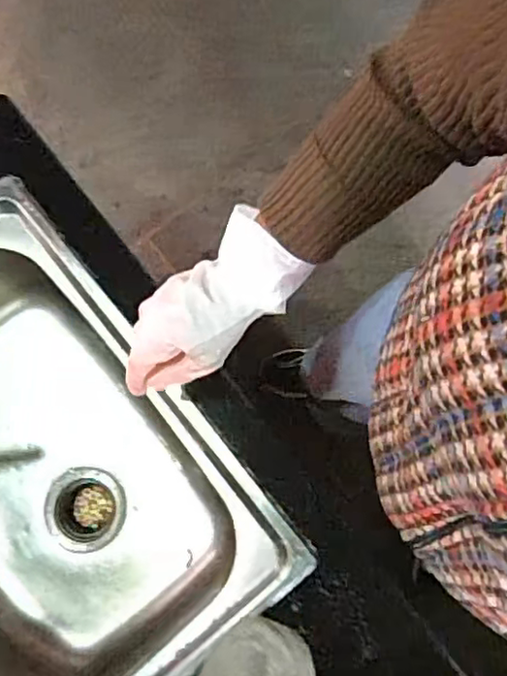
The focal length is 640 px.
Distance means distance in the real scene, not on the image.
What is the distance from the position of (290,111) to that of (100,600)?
1.27 m

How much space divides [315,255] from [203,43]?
1.38 meters

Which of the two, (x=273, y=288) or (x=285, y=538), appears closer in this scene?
(x=273, y=288)

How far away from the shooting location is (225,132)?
159.5 centimetres

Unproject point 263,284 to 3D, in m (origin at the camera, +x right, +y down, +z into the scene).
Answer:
(0.007, -0.043, 0.506)

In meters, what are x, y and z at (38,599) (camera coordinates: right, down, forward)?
(-0.283, 0.342, 0.851)

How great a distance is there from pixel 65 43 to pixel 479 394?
1.62 meters

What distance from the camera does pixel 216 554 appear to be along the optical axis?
2.721ft

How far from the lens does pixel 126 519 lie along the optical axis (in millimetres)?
887

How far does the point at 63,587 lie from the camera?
2.813 ft

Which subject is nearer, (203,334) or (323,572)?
(203,334)

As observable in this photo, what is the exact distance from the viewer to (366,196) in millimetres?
471

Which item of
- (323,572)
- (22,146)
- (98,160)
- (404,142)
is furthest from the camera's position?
(98,160)

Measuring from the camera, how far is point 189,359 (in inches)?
21.28

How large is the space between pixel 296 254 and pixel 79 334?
1.643 feet

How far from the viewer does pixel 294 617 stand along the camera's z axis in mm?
676

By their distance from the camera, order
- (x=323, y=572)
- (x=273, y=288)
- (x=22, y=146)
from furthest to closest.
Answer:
(x=22, y=146) > (x=323, y=572) > (x=273, y=288)

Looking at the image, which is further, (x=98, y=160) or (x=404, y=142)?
(x=98, y=160)

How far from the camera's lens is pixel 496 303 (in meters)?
0.28

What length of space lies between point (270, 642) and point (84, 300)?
16.60 inches

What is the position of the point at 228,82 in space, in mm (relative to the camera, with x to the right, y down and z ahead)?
(-67, -666, 1645)

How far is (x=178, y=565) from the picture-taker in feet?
2.85

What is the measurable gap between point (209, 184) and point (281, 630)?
1122 mm
